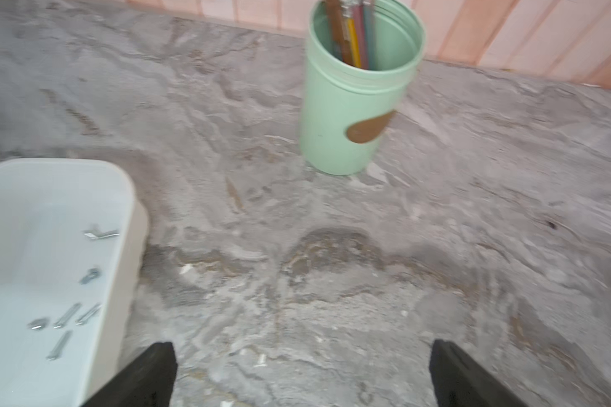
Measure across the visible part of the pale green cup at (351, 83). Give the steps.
Actual size ≈ 9.6 cm
Edges: (305, 80), (406, 88)
Size in the image = √((406 − 305)² + (88 − 80)²) = 101 px
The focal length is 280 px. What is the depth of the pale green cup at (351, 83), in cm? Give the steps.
Depth = focal length × actual size ÷ size in the image = 280 × 9.6 ÷ 101 = 26.6 cm
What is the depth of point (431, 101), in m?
0.44
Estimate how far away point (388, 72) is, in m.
0.23
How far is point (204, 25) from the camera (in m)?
0.48
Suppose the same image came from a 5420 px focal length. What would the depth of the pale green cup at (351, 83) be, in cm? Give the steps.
Depth = focal length × actual size ÷ size in the image = 5420 × 9.6 ÷ 101 = 515.2 cm
